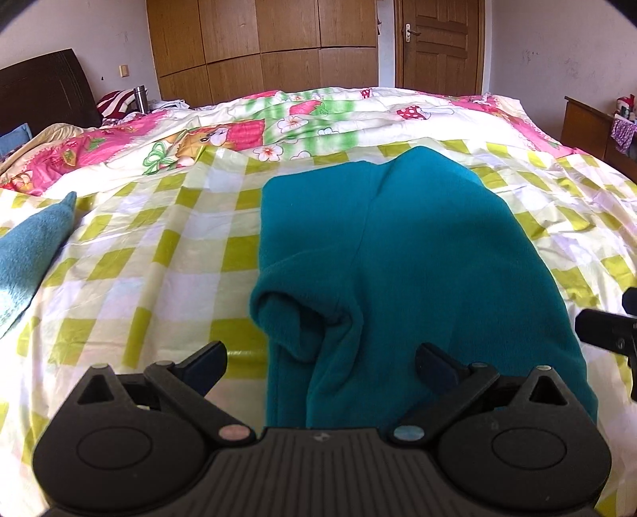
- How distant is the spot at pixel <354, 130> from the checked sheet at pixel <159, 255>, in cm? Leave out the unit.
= 42.6
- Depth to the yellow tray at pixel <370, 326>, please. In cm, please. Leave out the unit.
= not in the image
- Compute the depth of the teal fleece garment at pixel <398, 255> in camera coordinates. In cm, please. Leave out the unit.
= 20.1
